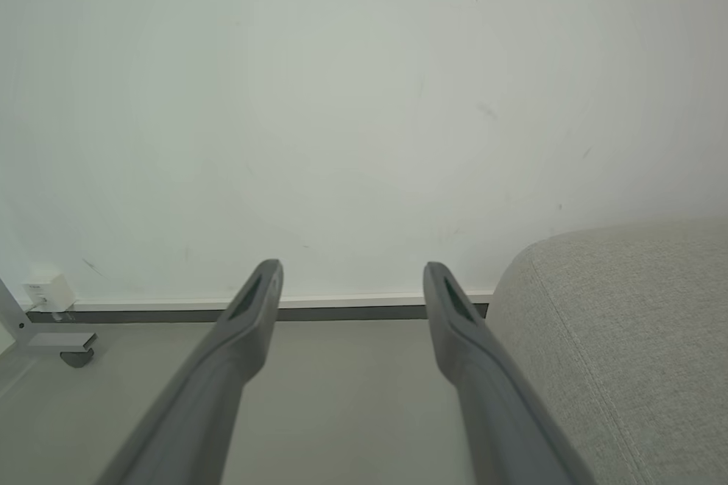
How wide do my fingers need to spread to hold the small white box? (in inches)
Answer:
It's about 3.7 inches across.
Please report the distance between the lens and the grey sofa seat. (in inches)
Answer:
Estimated at 10.8 inches.
